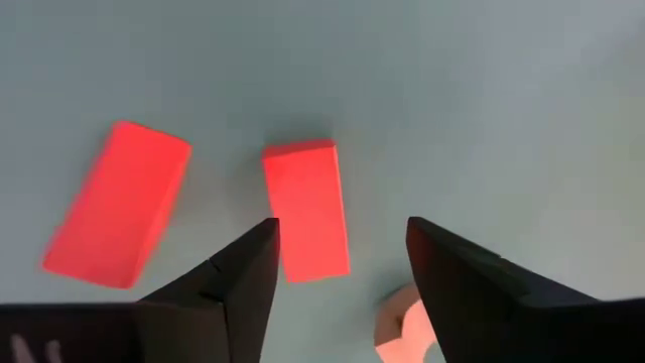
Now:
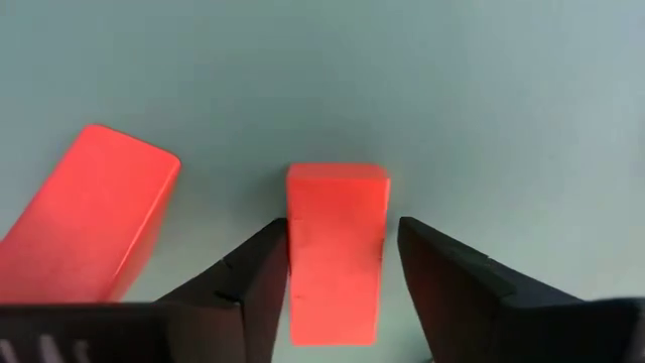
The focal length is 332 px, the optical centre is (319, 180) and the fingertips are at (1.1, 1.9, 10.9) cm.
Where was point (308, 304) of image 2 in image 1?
[293, 249]
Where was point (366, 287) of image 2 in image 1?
[336, 233]
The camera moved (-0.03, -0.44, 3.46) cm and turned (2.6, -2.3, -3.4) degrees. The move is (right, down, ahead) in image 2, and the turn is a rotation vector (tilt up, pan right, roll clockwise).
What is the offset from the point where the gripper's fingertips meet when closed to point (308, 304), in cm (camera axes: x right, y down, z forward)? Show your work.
In image 1: (293, 249)
Lens distortion: small
Corrected for the turn = (293, 249) rotated by (-2.6, 2.3, 3.4) degrees = (302, 263)
Parallax in y = 263 - 304 = -41 px
Pixels from centre = 263 - 180 = 83 px
Depth = (focal length * move down - pixels from centre * move ahead) / parallax = (332 * (-0.44) - 83 * 3.46) / (-41) = (-146.08 - 287.18) / (-41) = -433.26 / (-41) = 10.6 cm
Right of the camera = (x - centre x) * depth / focal length = (308 - 319) * 10.6 / 332 = -0.4 cm
Down from the camera = (y - centre y) * depth / focal length = (304 - 180) * 10.6 / 332 = 4.0 cm
Offset = (right, down, depth) - fingertips = (-0.4, 4.0, 10.6) - (1.1, 1.9, 10.9) = (-1.5, 2.1, -0.3) cm
Between the fingers? no
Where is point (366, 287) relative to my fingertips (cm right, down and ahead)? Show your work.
In image 1: (336, 233)
Lens distortion: small
Corrected for the turn = (336, 233) rotated by (-2.6, 2.3, 3.4) degrees = (346, 250)
Parallax in y = 250 - 287 = -37 px
Pixels from centre = 250 - 180 = 70 px
Depth = (focal length * move down - pixels from centre * move ahead) / parallax = (332 * (-0.44) - 70 * 3.46) / (-37) = (-146.08 - 242.2) / (-37) = -388.28 / (-37) = 10.5 cm
Right of the camera = (x - centre x) * depth / focal length = (366 - 319) * 10.5 / 332 = 1.5 cm
Down from the camera = (y - centre y) * depth / focal length = (287 - 180) * 10.5 / 332 = 3.4 cm
Offset = (right, down, depth) - fingertips = (1.5, 3.4, 10.5) - (1.1, 1.9, 10.9) = (0.4, 1.5, -0.4) cm
Between the fingers? maybe
